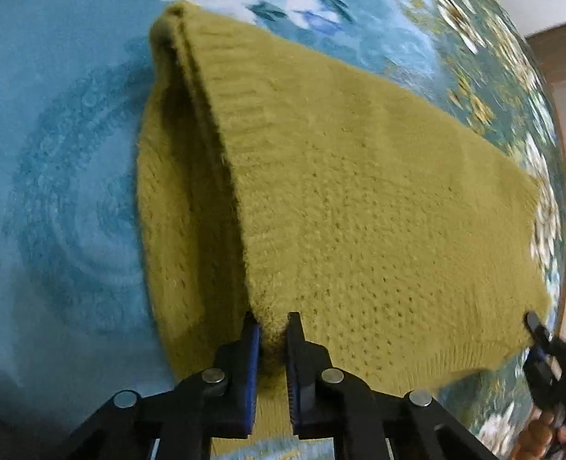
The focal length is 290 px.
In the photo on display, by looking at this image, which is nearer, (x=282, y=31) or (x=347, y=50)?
(x=282, y=31)

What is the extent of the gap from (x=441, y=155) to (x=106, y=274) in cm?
25.6

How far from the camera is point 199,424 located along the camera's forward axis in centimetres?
5.4

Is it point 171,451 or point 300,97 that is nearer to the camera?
point 171,451

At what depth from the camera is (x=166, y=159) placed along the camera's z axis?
0.148 m

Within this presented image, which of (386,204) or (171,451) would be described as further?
(386,204)

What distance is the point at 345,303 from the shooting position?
14.3 cm

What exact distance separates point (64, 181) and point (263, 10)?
209 millimetres

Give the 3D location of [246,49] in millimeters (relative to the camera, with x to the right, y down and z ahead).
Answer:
(-18, -96, 129)

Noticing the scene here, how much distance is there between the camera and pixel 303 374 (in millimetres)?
76

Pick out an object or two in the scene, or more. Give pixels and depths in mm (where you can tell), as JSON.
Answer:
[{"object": "olive-yellow knitted sweater", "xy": [355, 206], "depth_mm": 157}, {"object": "blue flowered blanket", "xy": [7, 178]}]

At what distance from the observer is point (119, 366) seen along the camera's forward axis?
136 millimetres

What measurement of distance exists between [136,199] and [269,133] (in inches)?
3.38

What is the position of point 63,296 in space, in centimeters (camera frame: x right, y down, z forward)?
(-12.6, 3.7, 12.6)

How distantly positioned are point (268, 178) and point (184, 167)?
55 millimetres

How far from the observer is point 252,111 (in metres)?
0.126

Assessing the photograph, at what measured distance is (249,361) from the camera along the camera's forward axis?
0.265 feet

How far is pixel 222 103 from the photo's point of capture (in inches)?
4.65
